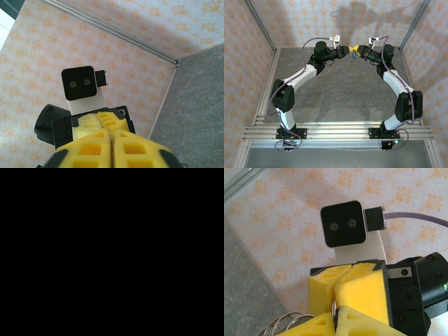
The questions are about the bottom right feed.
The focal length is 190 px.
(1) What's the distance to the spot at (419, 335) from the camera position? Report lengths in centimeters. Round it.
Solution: Approximately 15 cm
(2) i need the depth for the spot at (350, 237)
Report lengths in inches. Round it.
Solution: Approximately 7 in
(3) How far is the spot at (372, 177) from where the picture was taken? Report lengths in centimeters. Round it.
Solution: Approximately 58 cm
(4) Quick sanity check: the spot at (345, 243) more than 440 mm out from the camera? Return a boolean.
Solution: False
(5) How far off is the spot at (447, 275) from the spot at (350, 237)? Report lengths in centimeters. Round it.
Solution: Approximately 12 cm
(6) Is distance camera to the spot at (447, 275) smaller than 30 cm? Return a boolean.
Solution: True
